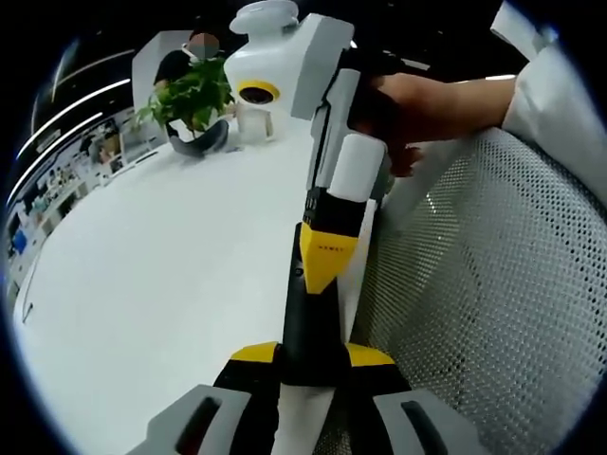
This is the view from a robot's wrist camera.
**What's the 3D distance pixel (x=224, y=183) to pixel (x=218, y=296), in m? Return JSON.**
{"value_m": 0.233}

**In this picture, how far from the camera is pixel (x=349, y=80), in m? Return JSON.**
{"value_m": 0.069}

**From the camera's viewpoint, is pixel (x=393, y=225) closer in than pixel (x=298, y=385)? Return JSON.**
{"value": false}

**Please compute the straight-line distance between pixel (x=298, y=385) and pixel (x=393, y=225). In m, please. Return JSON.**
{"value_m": 0.170}

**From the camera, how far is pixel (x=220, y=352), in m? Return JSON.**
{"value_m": 0.122}

